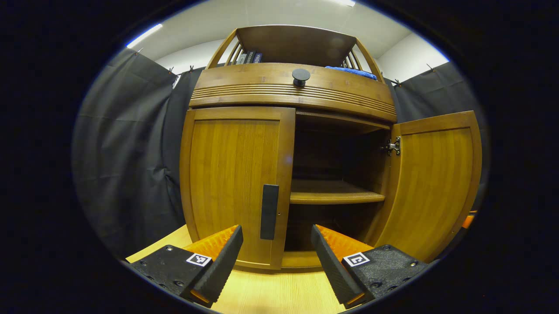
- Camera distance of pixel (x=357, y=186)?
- roughly 0.440m
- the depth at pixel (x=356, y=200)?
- roughly 0.293m
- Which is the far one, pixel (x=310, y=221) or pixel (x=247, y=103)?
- pixel (x=310, y=221)
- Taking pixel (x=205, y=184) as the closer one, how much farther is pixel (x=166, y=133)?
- roughly 0.493m
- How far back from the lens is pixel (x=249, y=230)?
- roughly 0.285m
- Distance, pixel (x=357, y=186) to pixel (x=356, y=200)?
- roughly 0.174m
